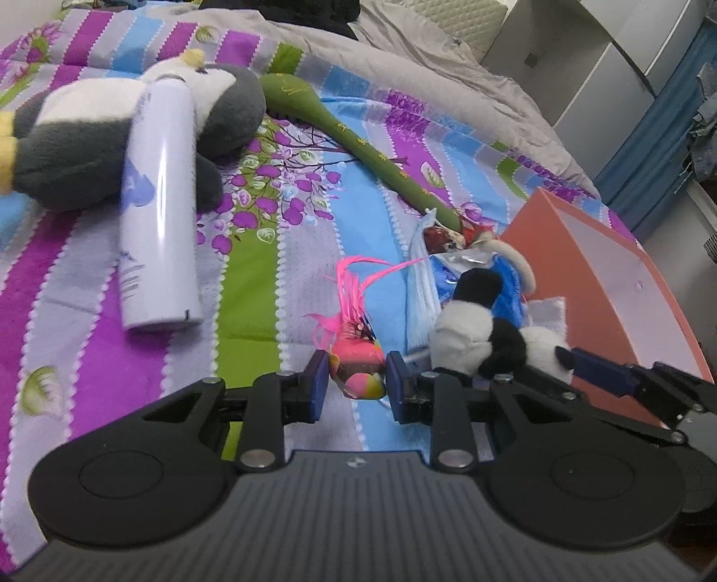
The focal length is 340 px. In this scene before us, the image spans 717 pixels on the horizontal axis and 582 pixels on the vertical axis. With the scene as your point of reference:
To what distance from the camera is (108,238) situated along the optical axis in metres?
0.231

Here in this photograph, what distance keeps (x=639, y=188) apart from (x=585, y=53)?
3.280ft

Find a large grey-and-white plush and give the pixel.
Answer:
(81, 148)

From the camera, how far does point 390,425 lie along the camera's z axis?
231mm

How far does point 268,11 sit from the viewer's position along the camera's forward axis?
2.075 feet

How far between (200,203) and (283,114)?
9.57 inches

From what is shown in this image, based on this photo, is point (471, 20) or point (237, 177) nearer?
point (237, 177)

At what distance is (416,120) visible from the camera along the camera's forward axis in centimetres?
54.1

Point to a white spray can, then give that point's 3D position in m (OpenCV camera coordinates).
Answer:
(161, 202), at (-0.131, -0.054, 0.193)

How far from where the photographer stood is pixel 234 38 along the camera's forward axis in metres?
0.431

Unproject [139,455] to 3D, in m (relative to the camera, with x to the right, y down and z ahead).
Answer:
(-0.044, 0.035, 0.050)

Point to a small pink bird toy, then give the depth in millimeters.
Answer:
(359, 358), 141 millimeters

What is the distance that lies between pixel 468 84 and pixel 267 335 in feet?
3.123

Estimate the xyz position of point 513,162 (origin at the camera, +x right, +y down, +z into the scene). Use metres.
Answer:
(0.323, -0.250, 0.613)

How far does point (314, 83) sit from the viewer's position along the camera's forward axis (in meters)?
0.514

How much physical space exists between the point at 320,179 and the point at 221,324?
0.228m

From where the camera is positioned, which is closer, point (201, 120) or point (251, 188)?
point (201, 120)

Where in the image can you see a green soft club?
(359, 143)

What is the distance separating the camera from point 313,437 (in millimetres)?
205

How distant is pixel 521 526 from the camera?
38 mm

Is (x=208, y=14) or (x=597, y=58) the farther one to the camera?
(x=597, y=58)

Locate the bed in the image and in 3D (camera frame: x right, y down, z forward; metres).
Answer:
(287, 278), at (-0.058, -0.004, 0.276)
